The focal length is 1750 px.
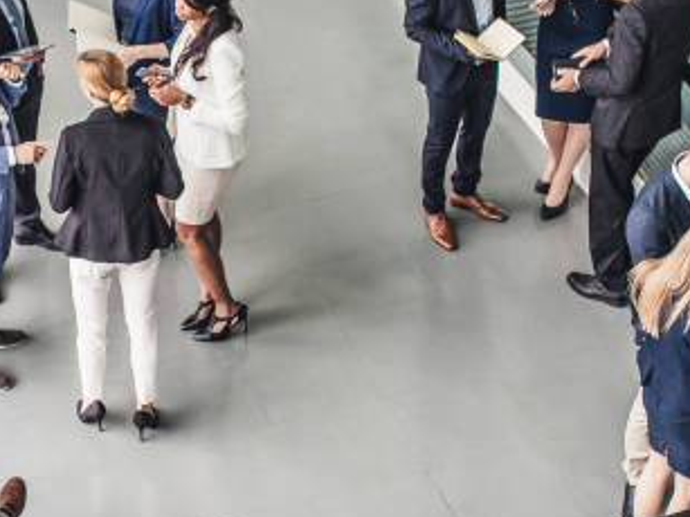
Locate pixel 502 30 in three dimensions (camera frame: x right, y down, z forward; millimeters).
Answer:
(700, -1017, 7856)

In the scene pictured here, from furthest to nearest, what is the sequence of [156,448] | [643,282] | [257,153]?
[257,153] → [156,448] → [643,282]

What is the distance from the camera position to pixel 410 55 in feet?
32.2

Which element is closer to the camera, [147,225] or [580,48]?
[147,225]

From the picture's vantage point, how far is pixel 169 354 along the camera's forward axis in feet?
25.5

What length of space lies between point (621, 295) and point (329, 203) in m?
1.55

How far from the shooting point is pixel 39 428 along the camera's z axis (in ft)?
24.1

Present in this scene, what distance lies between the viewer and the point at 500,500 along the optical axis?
7.07 meters

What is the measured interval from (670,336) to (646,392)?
1.40 feet

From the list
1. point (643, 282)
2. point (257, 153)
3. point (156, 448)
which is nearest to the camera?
point (643, 282)

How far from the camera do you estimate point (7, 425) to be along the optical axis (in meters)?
7.35

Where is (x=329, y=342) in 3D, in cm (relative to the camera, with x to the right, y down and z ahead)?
(-7, 38, 785)

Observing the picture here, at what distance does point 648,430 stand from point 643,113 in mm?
1570

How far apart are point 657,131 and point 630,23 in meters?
0.59

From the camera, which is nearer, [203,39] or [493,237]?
[203,39]

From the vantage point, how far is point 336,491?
709 cm

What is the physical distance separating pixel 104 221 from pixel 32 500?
3.98 ft

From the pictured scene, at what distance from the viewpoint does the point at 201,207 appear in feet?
24.4

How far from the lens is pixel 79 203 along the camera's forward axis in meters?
6.69

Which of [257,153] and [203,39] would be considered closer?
[203,39]

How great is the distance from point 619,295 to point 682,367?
6.41 feet

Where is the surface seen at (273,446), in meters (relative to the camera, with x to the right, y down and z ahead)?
(-0.30, 0.78, 7.30)

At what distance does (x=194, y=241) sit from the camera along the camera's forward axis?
24.8 feet
